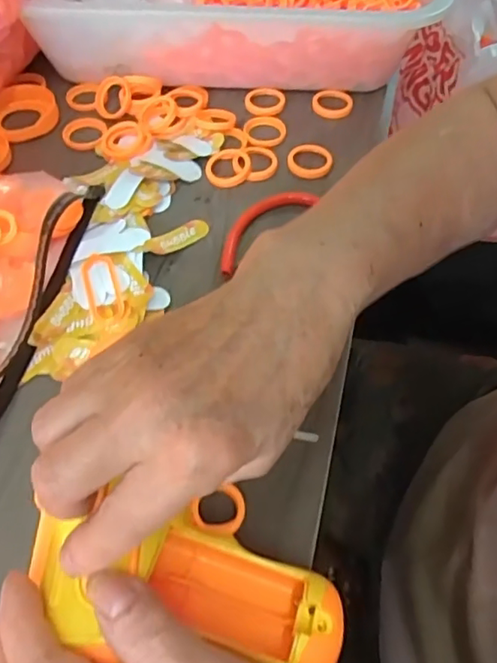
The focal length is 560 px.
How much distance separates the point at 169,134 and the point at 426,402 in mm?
301

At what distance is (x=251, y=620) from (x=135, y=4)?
435 mm

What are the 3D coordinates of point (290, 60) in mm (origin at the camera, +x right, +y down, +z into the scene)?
(35, -226, 440)

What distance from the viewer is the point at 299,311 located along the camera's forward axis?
20.8 cm

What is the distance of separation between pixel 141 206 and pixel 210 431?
252mm

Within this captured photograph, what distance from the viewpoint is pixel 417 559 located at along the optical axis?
32.0 centimetres

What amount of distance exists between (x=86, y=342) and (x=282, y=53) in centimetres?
28.1

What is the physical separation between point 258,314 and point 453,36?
49.6cm

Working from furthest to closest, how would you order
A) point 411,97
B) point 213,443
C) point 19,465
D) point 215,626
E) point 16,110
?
1. point 411,97
2. point 16,110
3. point 19,465
4. point 215,626
5. point 213,443

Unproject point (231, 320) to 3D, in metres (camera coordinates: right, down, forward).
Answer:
(-0.006, -0.005, 0.204)

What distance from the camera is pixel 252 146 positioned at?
0.43 meters

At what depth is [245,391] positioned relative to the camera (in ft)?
0.62

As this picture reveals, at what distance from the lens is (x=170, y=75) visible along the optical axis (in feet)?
1.52

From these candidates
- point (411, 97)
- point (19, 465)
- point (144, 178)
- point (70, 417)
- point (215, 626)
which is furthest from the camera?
point (411, 97)

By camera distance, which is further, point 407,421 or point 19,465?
point 407,421

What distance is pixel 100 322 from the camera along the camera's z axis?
1.122 feet

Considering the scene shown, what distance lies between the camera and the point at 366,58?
0.43 m

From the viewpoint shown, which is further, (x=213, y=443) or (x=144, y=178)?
(x=144, y=178)

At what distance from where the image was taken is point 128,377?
193 millimetres

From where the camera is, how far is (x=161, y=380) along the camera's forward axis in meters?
0.19

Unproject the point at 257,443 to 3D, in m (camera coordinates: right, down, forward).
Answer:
(0.003, 0.035, 0.187)

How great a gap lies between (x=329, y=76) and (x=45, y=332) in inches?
12.21

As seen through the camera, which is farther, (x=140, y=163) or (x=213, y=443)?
(x=140, y=163)
